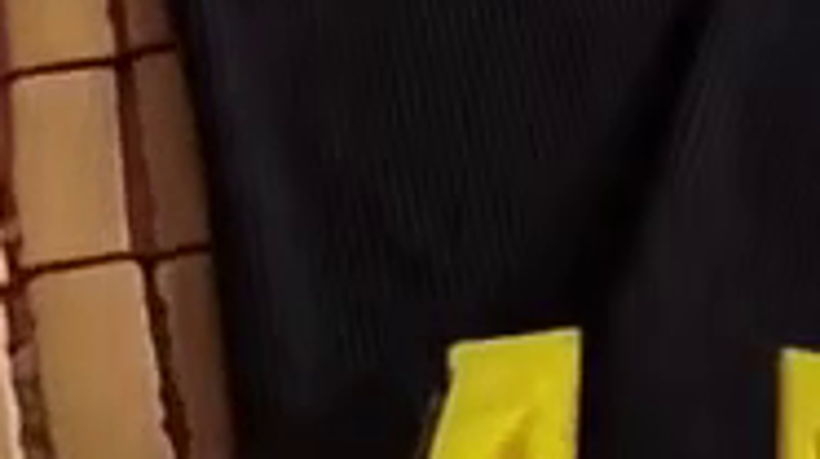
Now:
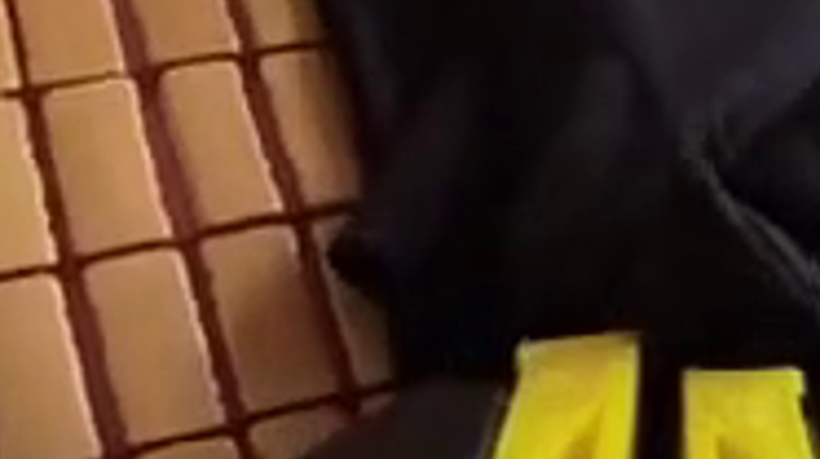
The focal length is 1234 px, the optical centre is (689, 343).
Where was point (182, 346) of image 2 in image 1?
out of view
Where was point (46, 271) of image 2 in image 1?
out of view
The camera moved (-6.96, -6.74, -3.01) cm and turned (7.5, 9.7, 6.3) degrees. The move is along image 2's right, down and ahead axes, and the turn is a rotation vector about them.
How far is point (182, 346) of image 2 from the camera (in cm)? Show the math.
In image 1: out of view, so can't triangulate
Depth by eye ≈ 24.1 cm
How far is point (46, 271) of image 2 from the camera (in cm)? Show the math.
In image 1: out of view, so can't triangulate
Depth by eye ≈ 23.4 cm
